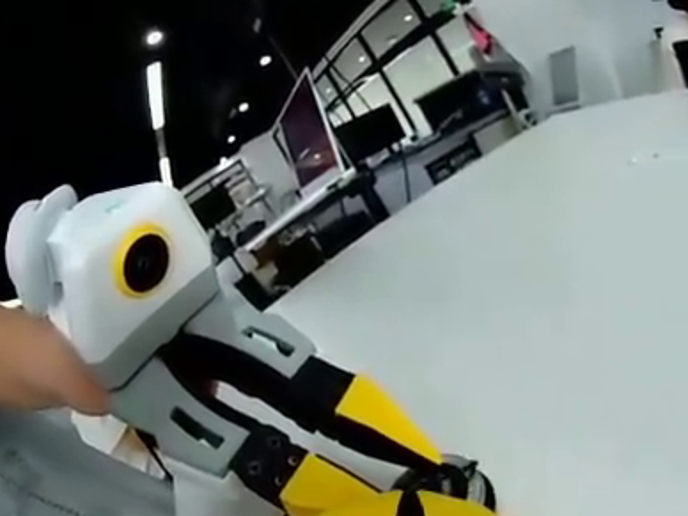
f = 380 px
(1) I'm wondering how far point column 378, row 234 is from point column 596, row 61. [m]
Solution: 2.002 m
(2) How far from the camera would you say point column 559, row 495 is in m?
Solution: 0.102 m
(3) Estimate the distance that separates point column 504, row 87 and point column 559, row 495. [m]
Solution: 2.504 m
(4) quick check: point column 156, row 337 or point column 593, row 162 closer to cam?
Solution: point column 156, row 337
(5) Give me the depth of point column 325, row 140. [m]
Solution: 0.734 m
(6) If you measured from the camera, would point column 596, row 61 or point column 378, row 234 be closer?
Solution: point column 378, row 234
(7) What depth does the camera see point column 504, row 87 at in m?
Solution: 2.088 m
(8) Say how far point column 325, row 140 is from point column 593, row 162. [m]
Solution: 0.499 m
